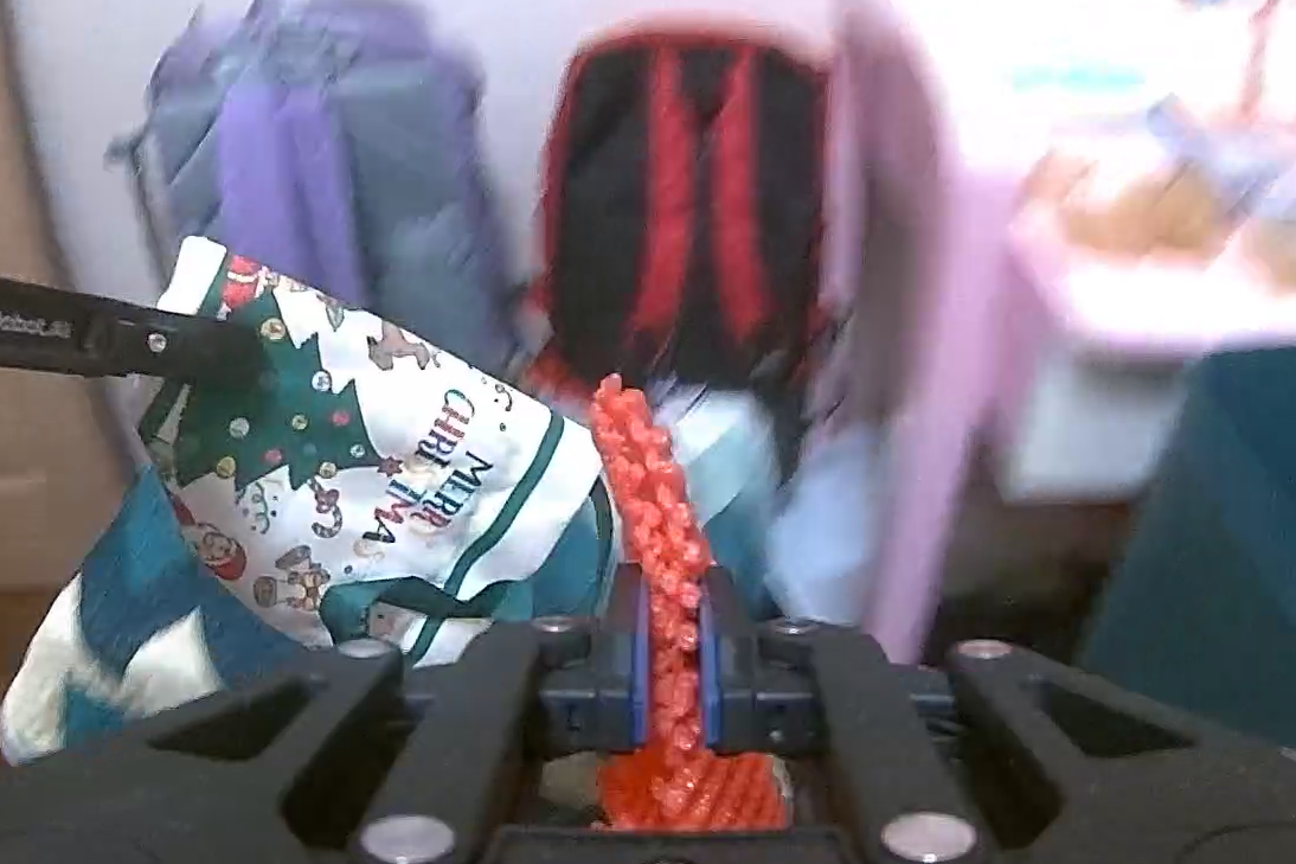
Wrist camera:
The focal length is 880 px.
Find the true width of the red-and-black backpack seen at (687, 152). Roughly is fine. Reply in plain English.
266 millimetres or so.
